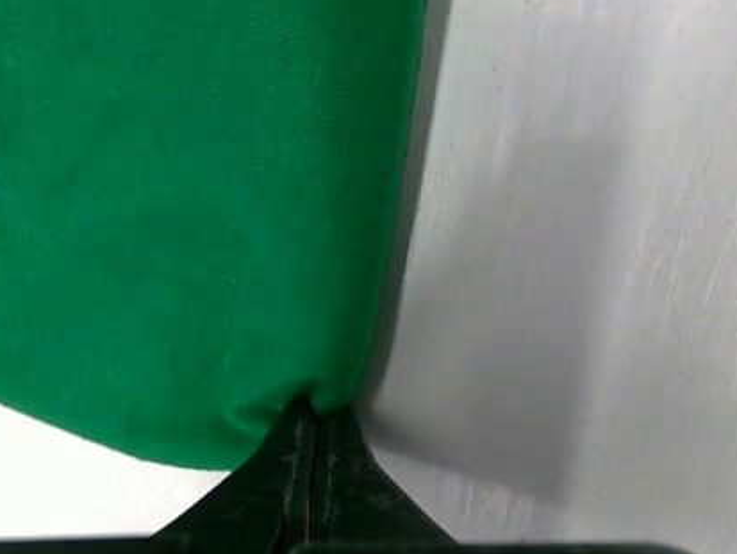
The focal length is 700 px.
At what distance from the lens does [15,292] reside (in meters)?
0.168

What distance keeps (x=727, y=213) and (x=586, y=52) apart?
0.034 meters

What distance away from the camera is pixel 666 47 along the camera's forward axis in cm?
11.0

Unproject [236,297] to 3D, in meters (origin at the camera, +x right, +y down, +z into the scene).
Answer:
(-0.028, 0.004, 0.145)

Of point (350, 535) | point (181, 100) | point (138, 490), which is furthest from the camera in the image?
point (138, 490)

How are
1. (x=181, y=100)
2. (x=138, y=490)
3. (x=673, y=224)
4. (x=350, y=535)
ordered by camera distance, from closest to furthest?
(x=350, y=535) → (x=673, y=224) → (x=181, y=100) → (x=138, y=490)

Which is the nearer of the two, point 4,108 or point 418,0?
point 418,0

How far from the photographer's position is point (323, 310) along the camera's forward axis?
0.135 metres

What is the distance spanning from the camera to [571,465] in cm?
13.2

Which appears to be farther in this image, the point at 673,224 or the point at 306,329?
the point at 306,329

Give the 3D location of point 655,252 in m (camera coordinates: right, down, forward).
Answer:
(0.048, -0.004, 0.117)

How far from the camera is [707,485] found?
4.86 inches

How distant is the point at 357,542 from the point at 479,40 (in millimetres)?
84

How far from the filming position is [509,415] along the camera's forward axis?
13.4 centimetres

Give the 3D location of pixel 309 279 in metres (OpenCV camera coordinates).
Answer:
(-0.011, 0.001, 0.134)

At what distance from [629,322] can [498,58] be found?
0.164 ft

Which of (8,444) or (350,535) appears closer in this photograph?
(350,535)

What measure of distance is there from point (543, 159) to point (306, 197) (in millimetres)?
42

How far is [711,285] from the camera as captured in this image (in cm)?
11.5

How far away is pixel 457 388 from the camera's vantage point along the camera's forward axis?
5.39 inches

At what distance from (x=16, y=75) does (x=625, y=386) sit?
0.136 metres

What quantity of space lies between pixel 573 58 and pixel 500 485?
8.1cm

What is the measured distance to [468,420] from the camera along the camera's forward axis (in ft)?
0.453
